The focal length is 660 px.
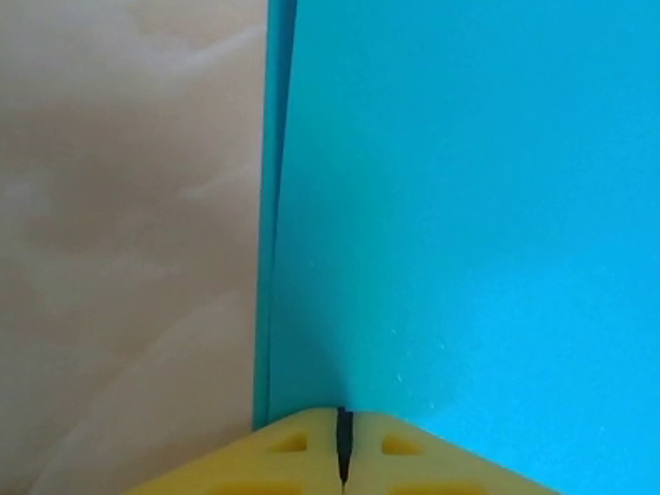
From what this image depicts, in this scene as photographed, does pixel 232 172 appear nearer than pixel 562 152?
Yes

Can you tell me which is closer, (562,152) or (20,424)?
(20,424)

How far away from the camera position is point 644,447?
0.141m

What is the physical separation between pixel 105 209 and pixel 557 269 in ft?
0.237

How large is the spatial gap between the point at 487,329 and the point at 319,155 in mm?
43

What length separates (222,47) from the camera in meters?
0.070

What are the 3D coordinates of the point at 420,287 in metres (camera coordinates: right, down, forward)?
(0.013, 0.006, 0.094)

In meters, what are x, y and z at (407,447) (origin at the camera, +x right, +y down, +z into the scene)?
(0.010, 0.024, 0.082)

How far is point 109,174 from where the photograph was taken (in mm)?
69

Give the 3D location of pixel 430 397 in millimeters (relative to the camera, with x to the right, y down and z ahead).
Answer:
(16, 23, 102)

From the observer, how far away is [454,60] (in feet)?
0.275

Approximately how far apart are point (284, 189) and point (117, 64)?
2.4cm

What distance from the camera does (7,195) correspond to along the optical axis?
0.065 m

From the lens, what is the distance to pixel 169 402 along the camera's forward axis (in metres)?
0.081

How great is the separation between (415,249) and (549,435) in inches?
2.11

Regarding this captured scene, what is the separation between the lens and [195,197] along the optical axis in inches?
2.92

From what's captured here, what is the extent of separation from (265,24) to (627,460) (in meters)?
0.120

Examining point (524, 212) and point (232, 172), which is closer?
point (232, 172)

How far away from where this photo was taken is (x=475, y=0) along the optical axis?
8.2 centimetres

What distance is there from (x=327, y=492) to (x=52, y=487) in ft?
0.107

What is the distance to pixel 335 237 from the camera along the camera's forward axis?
8.4 centimetres
